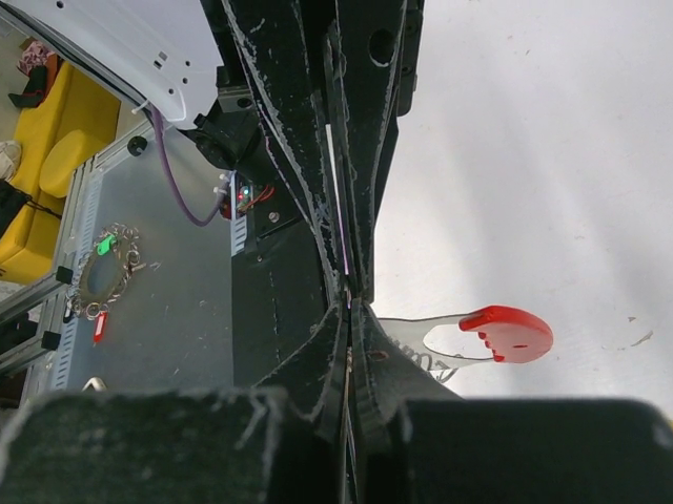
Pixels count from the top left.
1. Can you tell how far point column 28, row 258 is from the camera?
2.268 meters
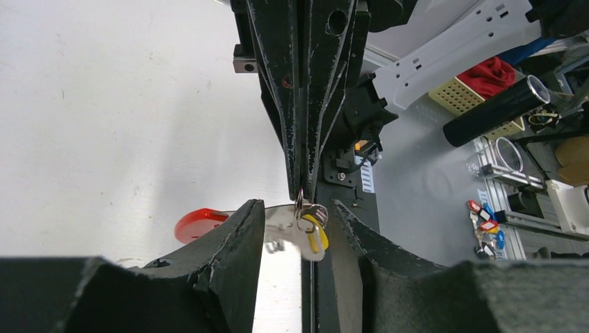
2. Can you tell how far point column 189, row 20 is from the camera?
0.535 meters
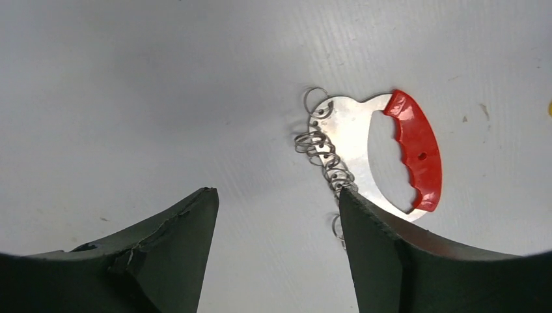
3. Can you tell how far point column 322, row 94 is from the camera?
0.208 meters
